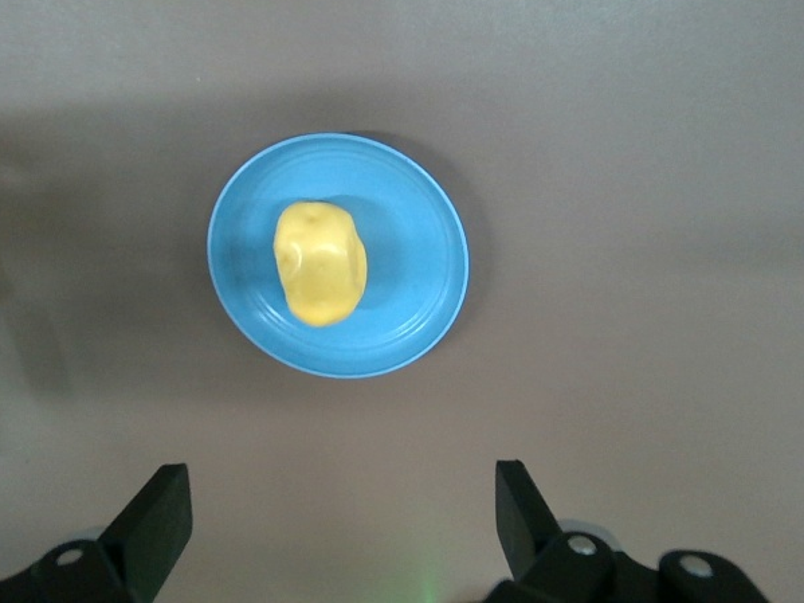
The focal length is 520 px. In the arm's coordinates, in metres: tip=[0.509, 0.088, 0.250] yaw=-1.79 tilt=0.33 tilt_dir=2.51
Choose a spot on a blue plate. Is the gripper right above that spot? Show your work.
Blue plate: at (408, 223)
Where the gripper would land: (405, 226)
Error right in the image: about 0.003 m
Error up in the image: about 0.002 m
Image right, in the arm's axes = (cos(yaw), sin(yaw)) = (cos(-1.79), sin(-1.79)) = (-0.217, -0.976)
Image up, in the arm's axes = (-sin(yaw), cos(yaw)) = (0.976, -0.217)
Move = error right * image right + error up * image up = 0.003 * (-0.217, -0.976) + 0.002 * (0.976, -0.217) = (0.001, -0.003) m
Goal = tip + move = (0.509, 0.088) + (0.001, -0.003) = (0.510, 0.085) m
Length of the move = sqrt(0.001^2 + (-0.003)^2) = 0.003 m
Lined up (within 0.02 m)? 0.003 < 0.02, so yes
